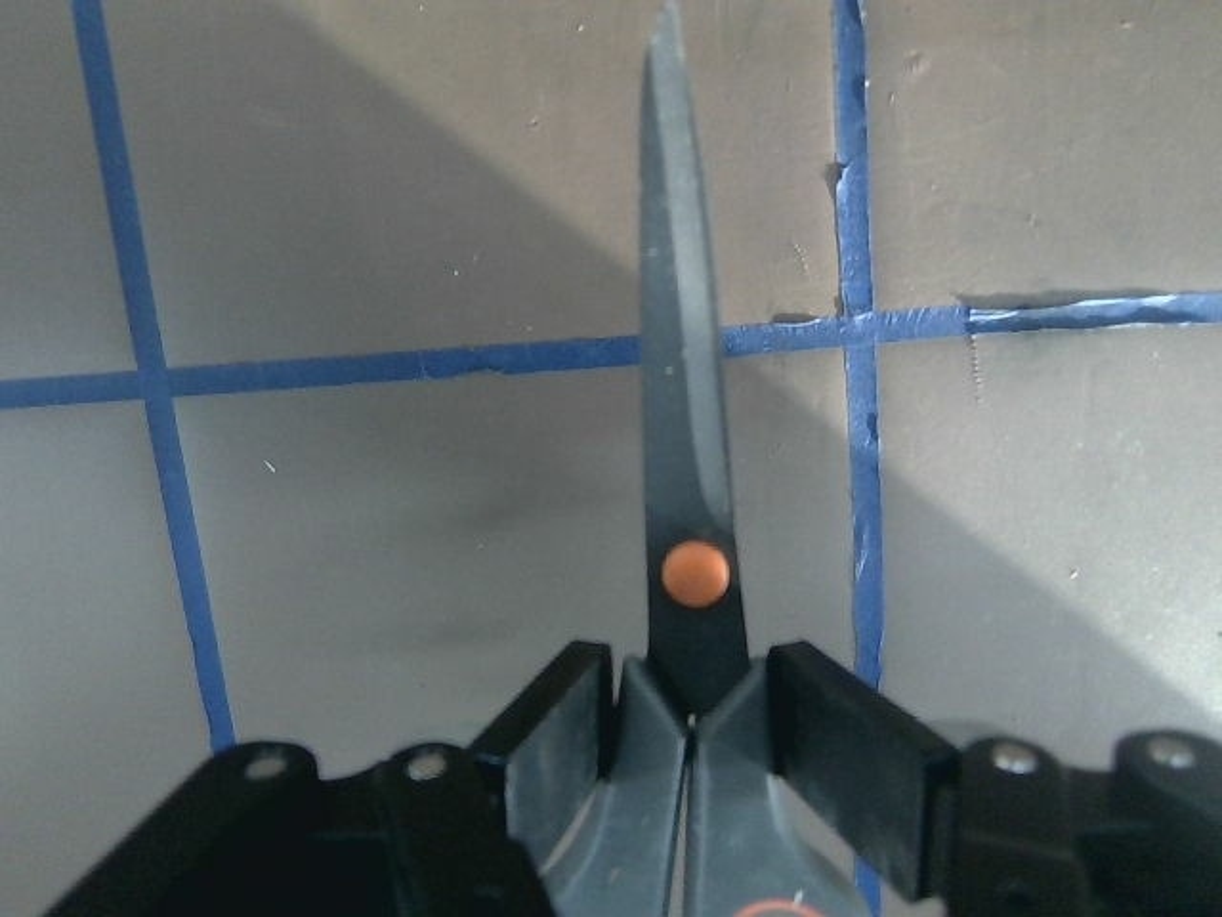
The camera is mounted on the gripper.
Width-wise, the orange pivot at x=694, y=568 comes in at 0.011m.
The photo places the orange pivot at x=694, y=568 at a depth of 0.143m.
